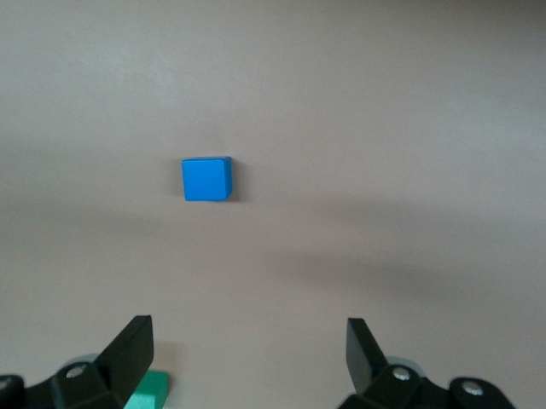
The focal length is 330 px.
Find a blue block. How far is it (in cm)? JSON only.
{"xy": [206, 175], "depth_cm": 38.2}
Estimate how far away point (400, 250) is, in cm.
44.8
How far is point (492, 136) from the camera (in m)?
0.412
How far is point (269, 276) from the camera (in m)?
0.461
